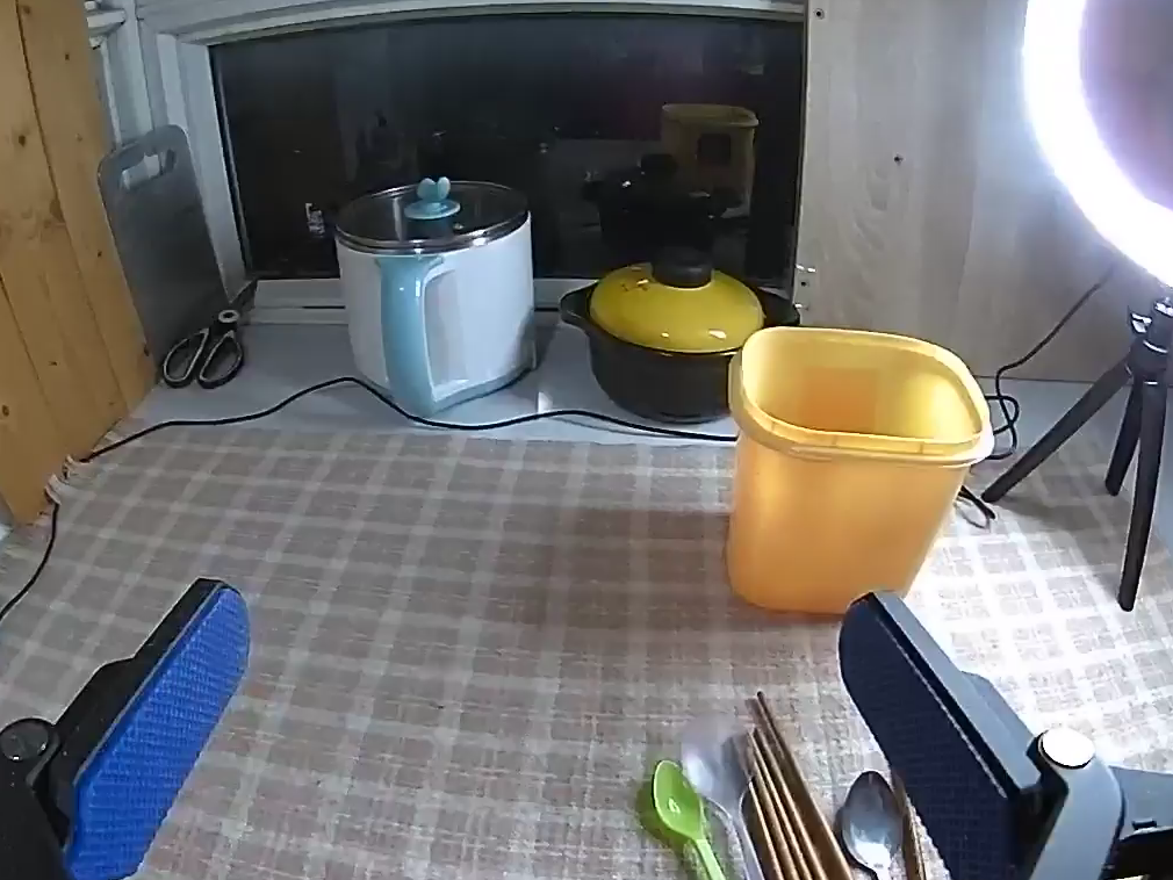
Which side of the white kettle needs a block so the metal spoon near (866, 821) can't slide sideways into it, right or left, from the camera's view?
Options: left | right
right
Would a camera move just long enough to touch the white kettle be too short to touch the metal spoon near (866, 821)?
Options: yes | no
no
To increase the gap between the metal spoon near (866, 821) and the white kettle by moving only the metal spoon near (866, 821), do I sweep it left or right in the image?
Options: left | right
right
